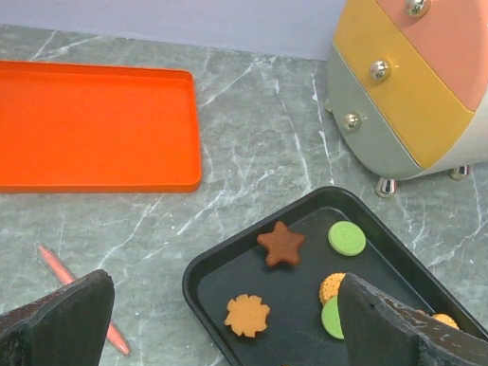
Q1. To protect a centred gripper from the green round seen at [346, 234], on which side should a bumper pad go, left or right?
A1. right

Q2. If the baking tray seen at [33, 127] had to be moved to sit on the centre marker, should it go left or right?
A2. right

